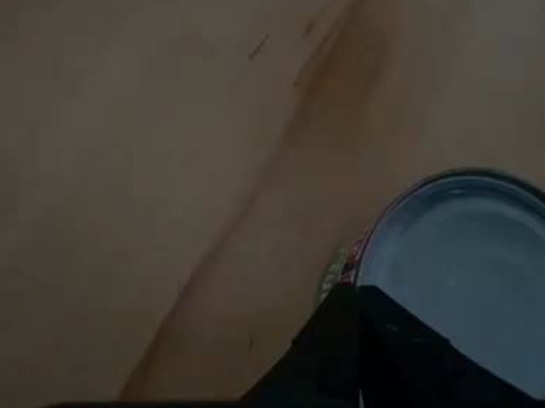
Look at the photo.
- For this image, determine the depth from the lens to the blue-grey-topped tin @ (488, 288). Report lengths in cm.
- approximately 12.0 centimetres
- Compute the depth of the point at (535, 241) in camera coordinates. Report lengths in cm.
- approximately 12.5 centimetres
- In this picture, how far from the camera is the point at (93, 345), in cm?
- approximately 11.8 centimetres
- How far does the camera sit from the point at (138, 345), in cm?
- approximately 12.1 centimetres
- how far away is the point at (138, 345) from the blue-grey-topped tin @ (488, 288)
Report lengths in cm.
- approximately 9.4 centimetres
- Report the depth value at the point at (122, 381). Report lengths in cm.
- approximately 11.7 centimetres
